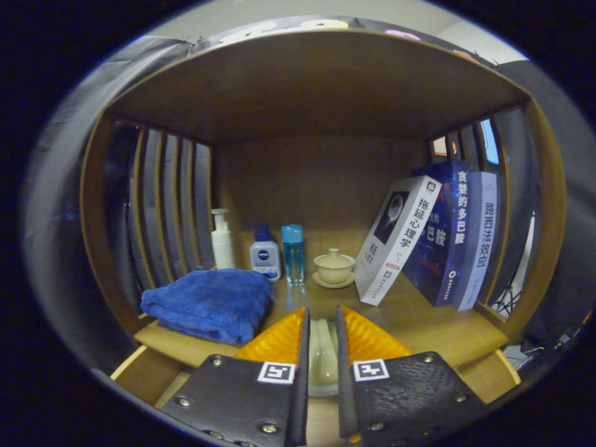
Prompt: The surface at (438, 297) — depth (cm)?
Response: 25.0 centimeters

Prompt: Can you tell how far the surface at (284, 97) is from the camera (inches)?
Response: 9.6 inches

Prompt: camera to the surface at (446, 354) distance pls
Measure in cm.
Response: 14.3 centimeters

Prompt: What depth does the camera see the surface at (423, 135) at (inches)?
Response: 13.8 inches

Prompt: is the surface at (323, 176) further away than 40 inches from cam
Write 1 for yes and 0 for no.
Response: 0

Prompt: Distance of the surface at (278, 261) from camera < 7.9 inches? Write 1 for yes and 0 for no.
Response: 0

